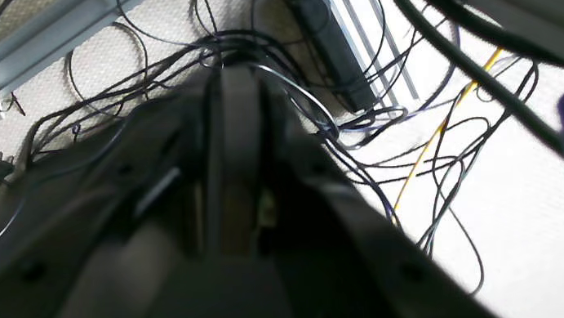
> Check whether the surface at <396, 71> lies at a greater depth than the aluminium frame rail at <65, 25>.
yes
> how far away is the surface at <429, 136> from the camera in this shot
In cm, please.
77.8 cm
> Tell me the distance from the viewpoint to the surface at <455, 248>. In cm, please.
97.2 cm
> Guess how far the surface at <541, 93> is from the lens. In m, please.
0.757 m
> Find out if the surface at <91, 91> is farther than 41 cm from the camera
yes
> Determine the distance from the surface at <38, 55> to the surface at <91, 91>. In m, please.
0.114 m
